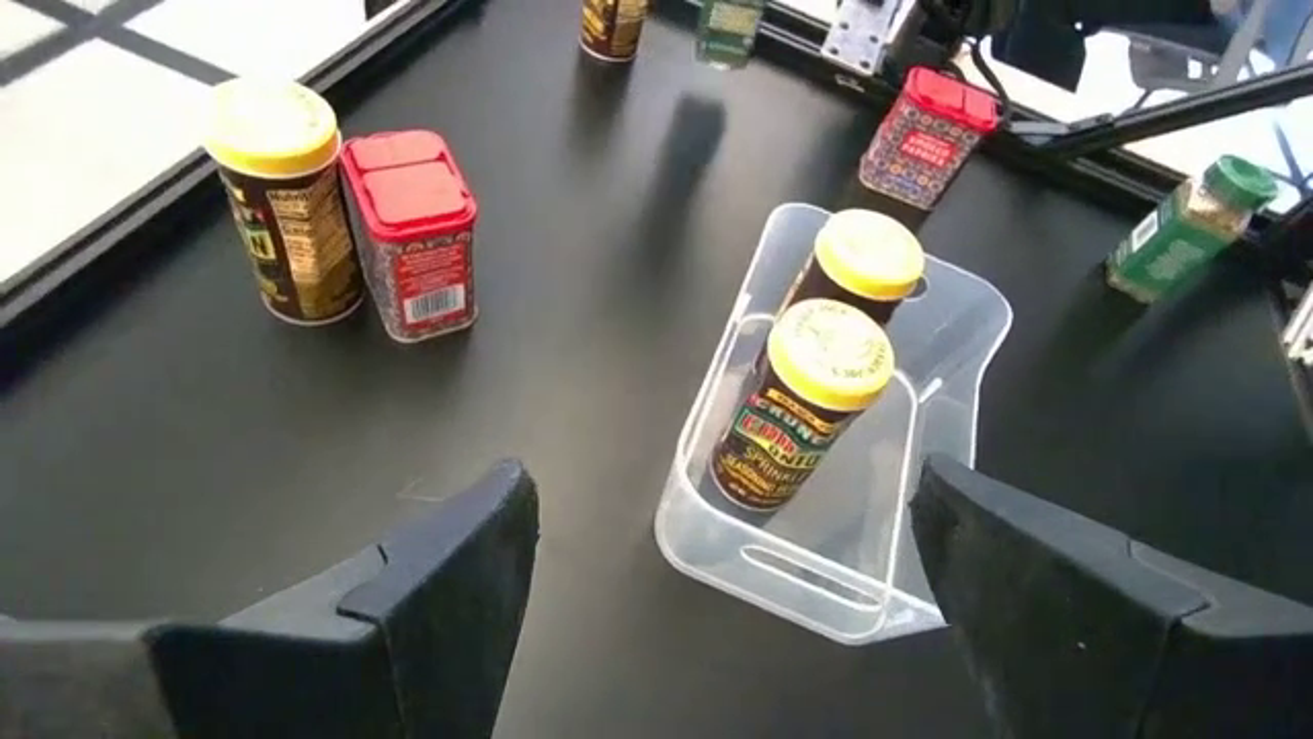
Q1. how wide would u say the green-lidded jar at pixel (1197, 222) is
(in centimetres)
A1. I'd estimate 5.0 cm.

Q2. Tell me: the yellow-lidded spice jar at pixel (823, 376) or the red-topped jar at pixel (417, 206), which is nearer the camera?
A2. I'd say the yellow-lidded spice jar.

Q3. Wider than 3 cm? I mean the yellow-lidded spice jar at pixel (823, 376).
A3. Yes.

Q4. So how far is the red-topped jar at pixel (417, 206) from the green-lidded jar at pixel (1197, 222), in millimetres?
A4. Roughly 514 mm in a straight line.

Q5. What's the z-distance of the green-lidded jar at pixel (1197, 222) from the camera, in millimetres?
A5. It's roughly 462 mm from the lens.

